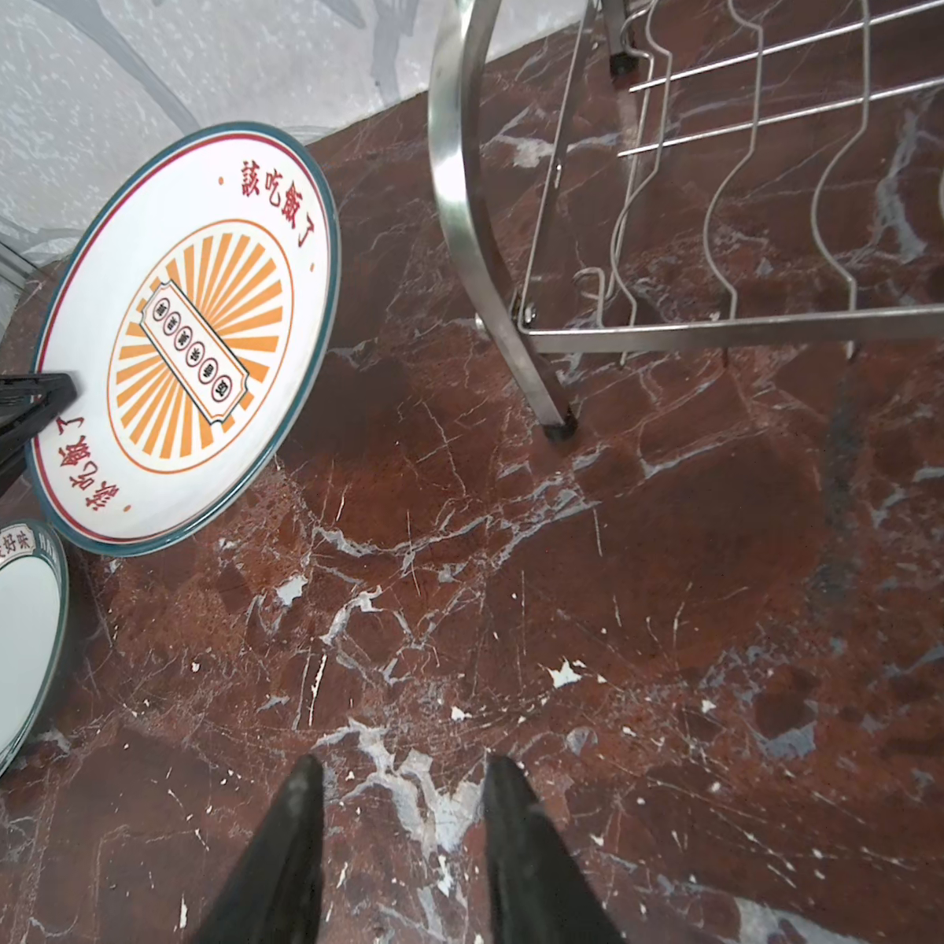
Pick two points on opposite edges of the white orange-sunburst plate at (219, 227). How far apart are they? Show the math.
Physical span ≈ 19.4 cm
Edge pixels: (86, 548), (280, 132)
Span in pixels = √((280 − 86)² + (548 − 132)²) = 459 px
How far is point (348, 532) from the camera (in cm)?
30.3
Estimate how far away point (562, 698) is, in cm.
22.0
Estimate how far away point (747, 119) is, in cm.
27.3
